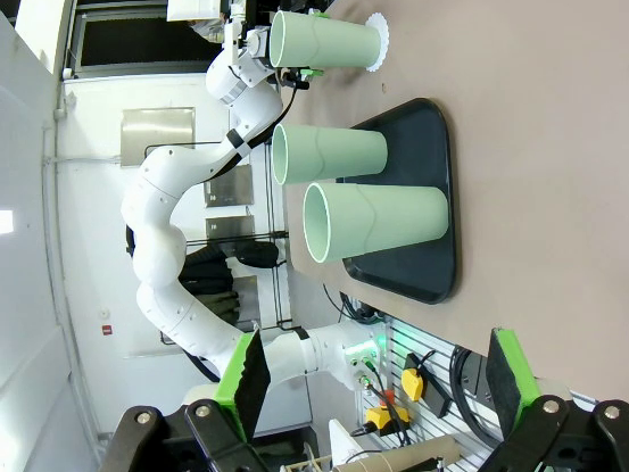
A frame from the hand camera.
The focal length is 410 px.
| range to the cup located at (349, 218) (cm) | 42 |
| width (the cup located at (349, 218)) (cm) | 7 |
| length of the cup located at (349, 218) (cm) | 17 |
